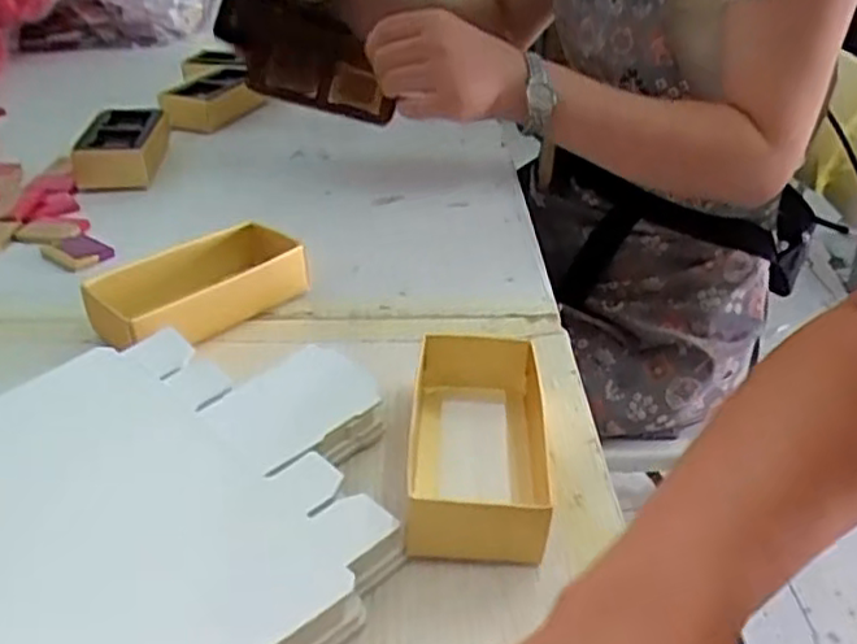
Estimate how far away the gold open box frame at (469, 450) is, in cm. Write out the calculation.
Endpoints: (490, 336), (475, 561)
True size ≈ 10.0 cm
Apparent size = √((490 − 475)² + (561 − 336)²) = 225 px
Focal length ≈ 800 px
Distance from the camera = focal length × true size ÷ apparent size = 800 × 10.0 ÷ 225 = 35.6 cm
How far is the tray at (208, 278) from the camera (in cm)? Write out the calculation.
Endpoints: (91, 327), (304, 248)
True size ≈ 13.1 cm
Apparent size = √((304 − 91)² + (327 − 248)²) = 227 px
Distance from the camera = focal length × true size ÷ apparent size = 800 × 13.1 ÷ 227 = 46.2 cm
